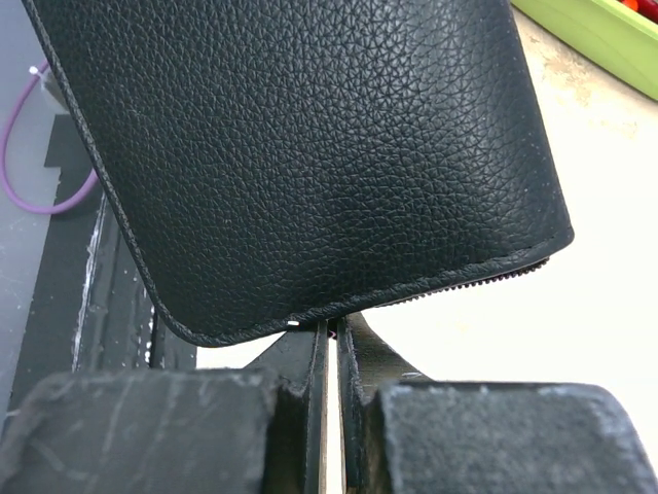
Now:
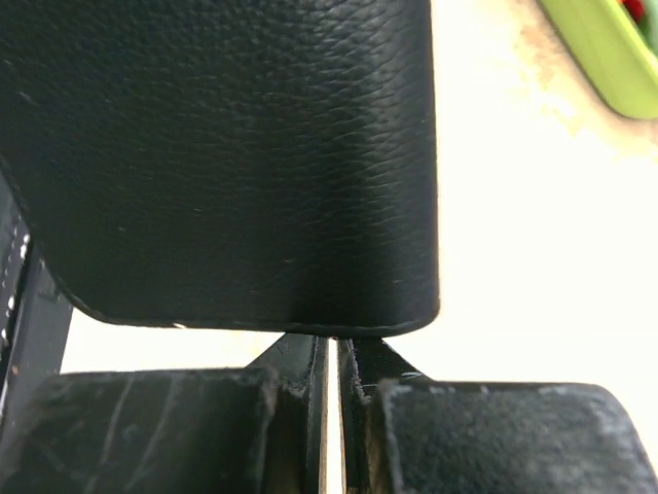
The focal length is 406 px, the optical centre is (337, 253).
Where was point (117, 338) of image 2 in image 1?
hidden
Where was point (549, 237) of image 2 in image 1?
[642, 242]
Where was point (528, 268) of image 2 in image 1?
[630, 278]
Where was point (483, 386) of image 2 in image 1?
on the gripper
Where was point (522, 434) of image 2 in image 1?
on the gripper
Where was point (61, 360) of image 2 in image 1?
hidden
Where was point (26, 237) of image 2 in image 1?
[147, 343]
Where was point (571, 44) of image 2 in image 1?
[598, 60]
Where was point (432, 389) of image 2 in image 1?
on the gripper
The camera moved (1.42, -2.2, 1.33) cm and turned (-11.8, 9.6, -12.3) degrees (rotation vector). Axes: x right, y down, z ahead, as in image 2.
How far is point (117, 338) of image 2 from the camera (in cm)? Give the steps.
Match in image 1: hidden, so can't triangulate
Depth by eye ≈ 32.2 cm
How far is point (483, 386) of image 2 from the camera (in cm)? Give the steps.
Match in image 1: it moves with the camera, so can't triangulate
Depth by eye ≈ 3.3 cm
